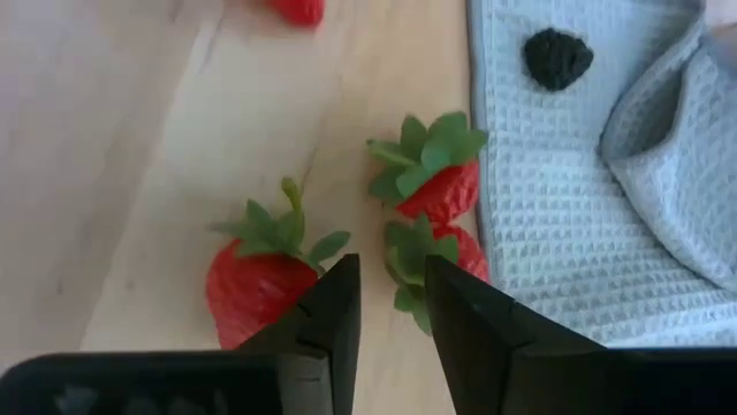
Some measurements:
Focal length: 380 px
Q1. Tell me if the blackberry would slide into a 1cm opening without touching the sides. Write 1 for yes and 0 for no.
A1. 0

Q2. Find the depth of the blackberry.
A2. About 15.4cm

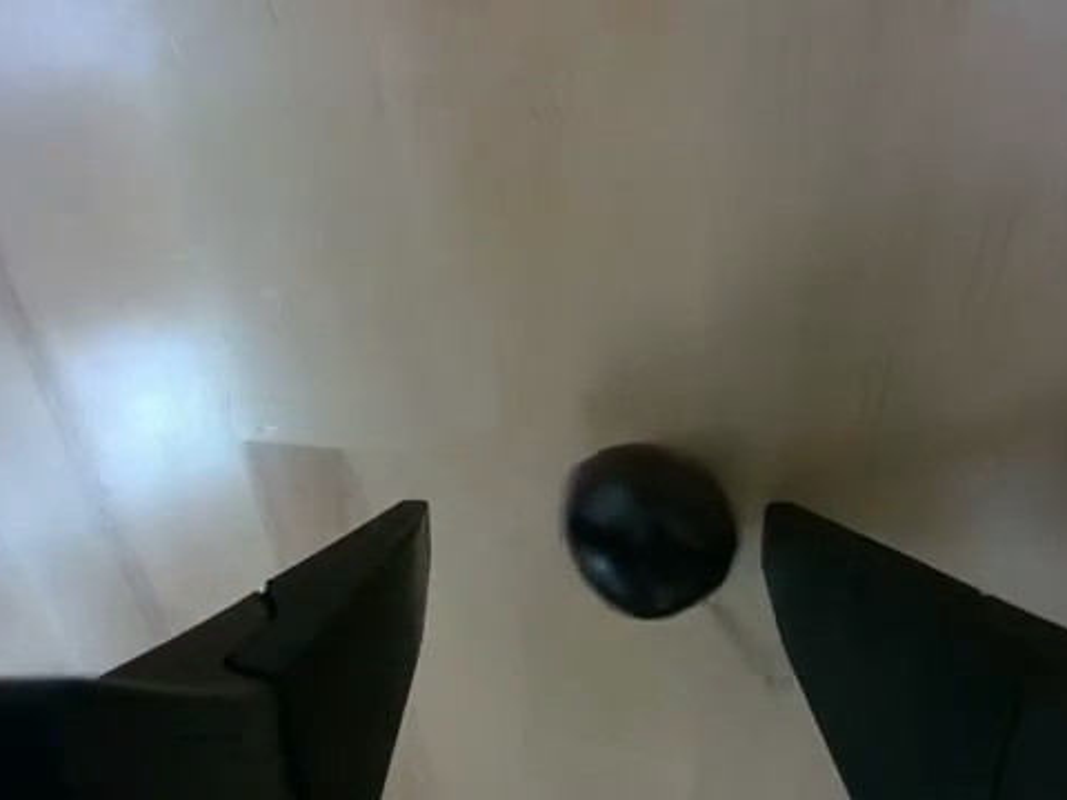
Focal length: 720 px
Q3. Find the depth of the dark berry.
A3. About 10.8cm

